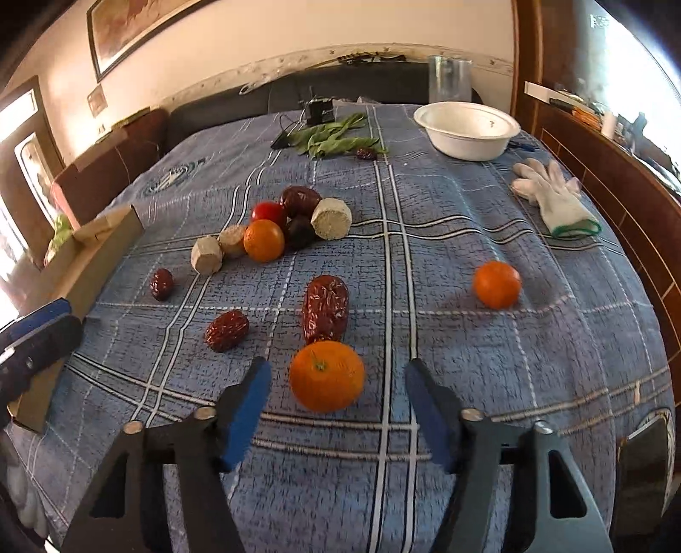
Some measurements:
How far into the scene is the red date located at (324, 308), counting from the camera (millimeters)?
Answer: 141 mm
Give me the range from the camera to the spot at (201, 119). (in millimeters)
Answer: 1151 mm
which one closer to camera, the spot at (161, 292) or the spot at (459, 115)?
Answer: The spot at (161, 292)
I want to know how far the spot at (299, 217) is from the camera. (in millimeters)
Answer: 198 mm
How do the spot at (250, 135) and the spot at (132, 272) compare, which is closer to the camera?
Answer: The spot at (132, 272)
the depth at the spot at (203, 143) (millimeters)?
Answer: 503 mm
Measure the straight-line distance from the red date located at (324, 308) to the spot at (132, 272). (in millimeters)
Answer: 233 mm
